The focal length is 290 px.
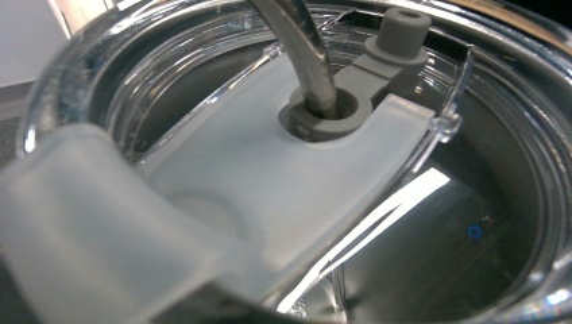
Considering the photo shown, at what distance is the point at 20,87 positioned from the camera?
1400 millimetres

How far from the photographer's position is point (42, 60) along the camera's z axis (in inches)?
54.22

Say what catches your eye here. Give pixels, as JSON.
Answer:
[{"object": "metal straw", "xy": [297, 54]}, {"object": "grey stopper", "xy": [398, 34]}]

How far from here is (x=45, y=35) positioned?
132.2cm

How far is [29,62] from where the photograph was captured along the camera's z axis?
4.449 ft

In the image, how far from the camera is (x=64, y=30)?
137.5cm
